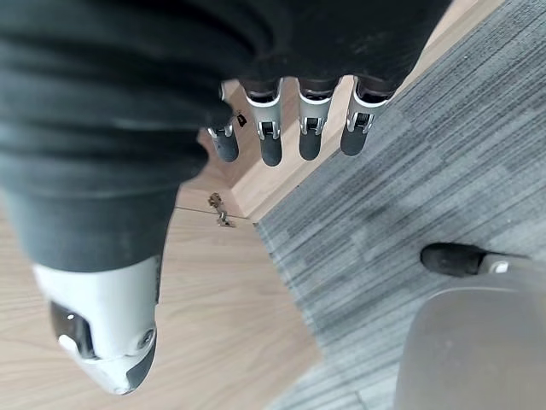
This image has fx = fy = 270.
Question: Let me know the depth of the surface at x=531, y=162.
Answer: 0.479 metres

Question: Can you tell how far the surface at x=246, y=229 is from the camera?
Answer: 0.759 metres

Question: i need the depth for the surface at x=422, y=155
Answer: 0.574 metres

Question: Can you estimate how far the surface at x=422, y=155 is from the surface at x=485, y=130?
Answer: 0.113 metres

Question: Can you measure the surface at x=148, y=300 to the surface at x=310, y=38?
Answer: 0.072 metres

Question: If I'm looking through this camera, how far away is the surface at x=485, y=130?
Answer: 0.519 metres

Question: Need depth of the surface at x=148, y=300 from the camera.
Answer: 0.067 metres

